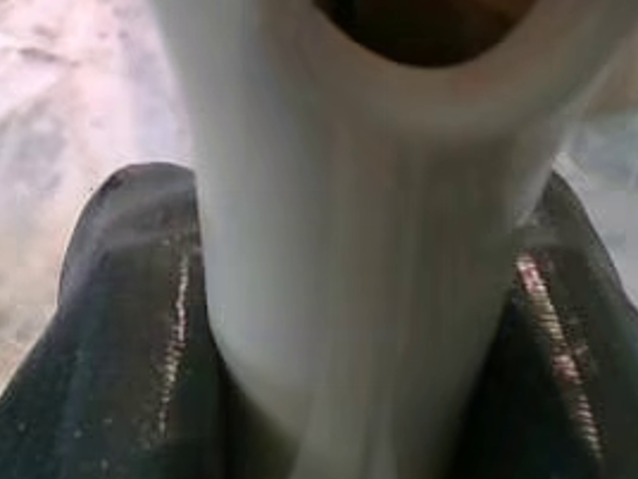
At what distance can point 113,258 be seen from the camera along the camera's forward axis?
0.243 feet

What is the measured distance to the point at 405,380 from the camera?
0.066 meters

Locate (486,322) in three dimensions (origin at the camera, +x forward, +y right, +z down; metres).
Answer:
(0.067, 0.011, 0.005)

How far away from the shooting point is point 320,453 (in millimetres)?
72

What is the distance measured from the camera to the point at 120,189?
0.089m

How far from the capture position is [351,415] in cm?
6.9

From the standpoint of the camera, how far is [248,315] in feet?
0.212

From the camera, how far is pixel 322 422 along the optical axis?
69 millimetres

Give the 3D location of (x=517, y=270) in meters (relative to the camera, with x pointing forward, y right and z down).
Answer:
(0.074, 0.015, 0.002)

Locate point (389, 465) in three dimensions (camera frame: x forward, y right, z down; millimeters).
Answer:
(74, 5, 17)

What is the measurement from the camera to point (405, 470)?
0.075 m

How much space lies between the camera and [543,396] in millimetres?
65
